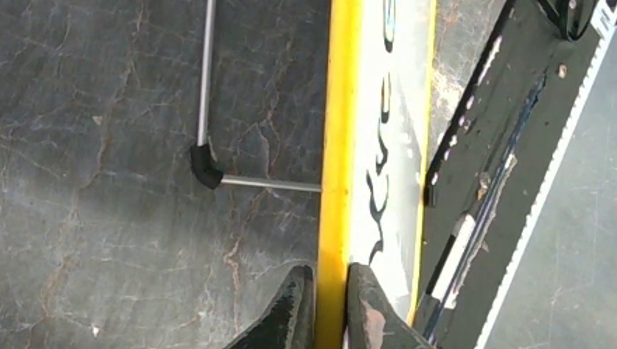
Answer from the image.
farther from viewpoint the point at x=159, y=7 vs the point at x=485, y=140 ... the point at x=485, y=140
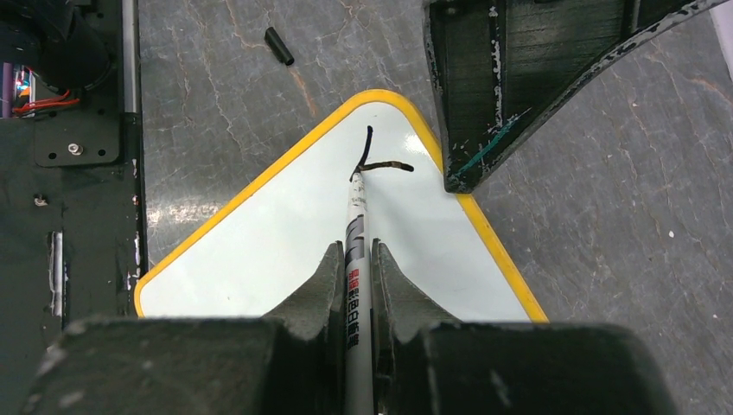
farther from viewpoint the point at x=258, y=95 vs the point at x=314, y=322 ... the point at x=258, y=95
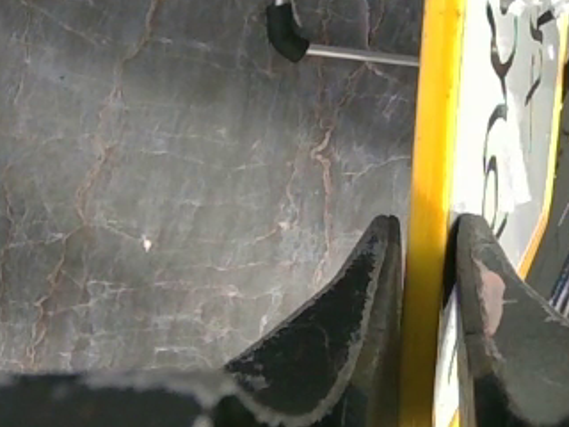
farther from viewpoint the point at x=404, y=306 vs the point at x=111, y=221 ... the point at x=111, y=221
